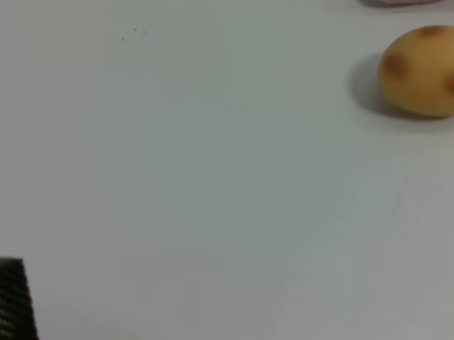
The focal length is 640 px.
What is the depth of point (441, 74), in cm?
43.1
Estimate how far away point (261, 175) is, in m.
0.438
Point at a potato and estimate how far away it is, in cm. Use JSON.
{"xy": [435, 70], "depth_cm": 43.1}
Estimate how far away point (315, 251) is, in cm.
40.1
